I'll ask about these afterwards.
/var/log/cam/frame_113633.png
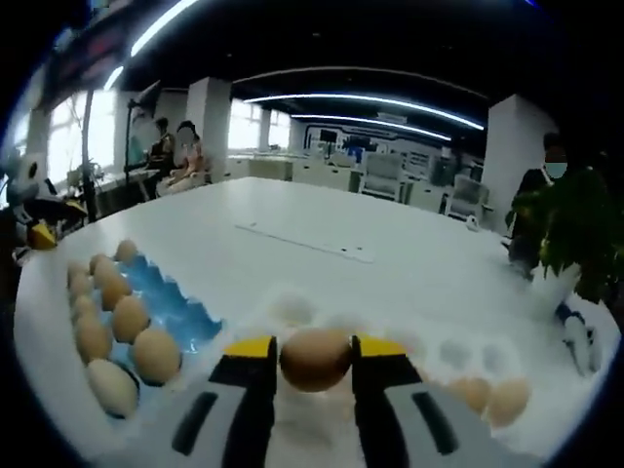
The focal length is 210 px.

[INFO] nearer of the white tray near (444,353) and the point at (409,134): the white tray near (444,353)
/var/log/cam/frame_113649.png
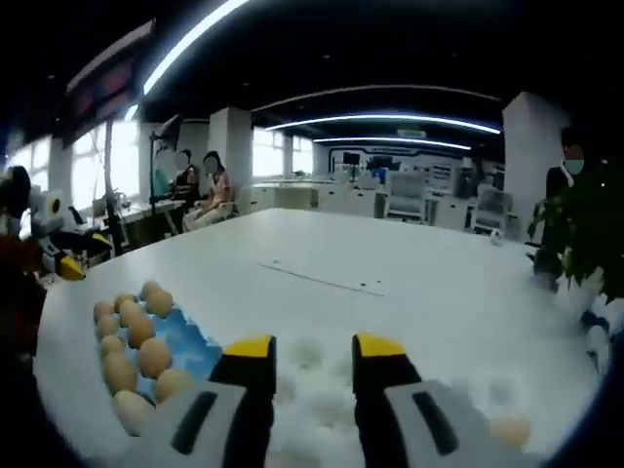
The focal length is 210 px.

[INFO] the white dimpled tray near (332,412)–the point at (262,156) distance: 604 centimeters
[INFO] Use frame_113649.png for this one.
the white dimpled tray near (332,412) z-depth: 13 centimeters
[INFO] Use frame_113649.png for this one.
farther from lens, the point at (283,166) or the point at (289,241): the point at (283,166)
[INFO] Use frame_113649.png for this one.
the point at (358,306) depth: 30 centimeters
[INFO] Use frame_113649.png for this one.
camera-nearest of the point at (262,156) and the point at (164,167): the point at (164,167)
